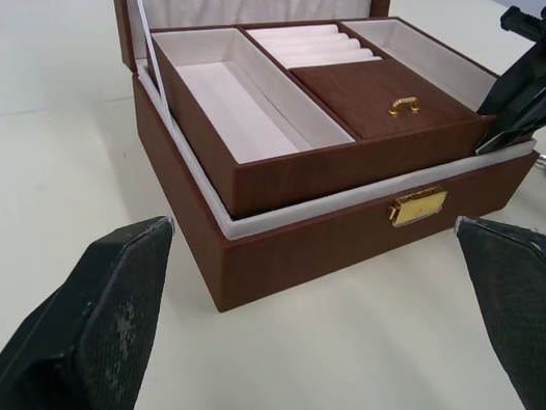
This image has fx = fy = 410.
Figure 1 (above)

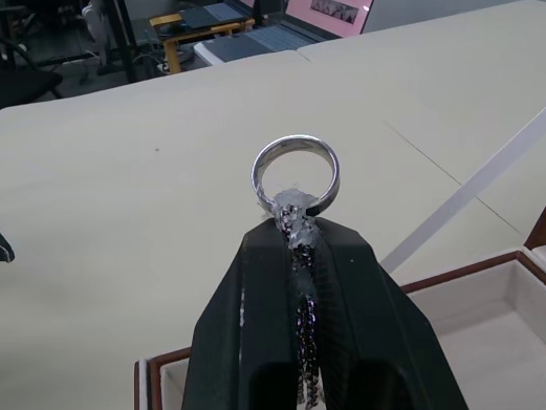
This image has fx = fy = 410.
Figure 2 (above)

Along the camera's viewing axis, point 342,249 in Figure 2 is 3.0 inches out.
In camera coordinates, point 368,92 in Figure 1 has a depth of 9.5 inches.
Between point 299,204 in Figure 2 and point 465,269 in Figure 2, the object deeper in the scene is point 465,269 in Figure 2.
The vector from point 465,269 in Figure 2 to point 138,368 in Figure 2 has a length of 5.3 inches.
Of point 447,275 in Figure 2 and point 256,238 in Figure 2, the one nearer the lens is point 256,238 in Figure 2.
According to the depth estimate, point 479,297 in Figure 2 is 7.0 inches from the camera.
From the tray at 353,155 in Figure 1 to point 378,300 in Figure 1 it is 3.4 inches.
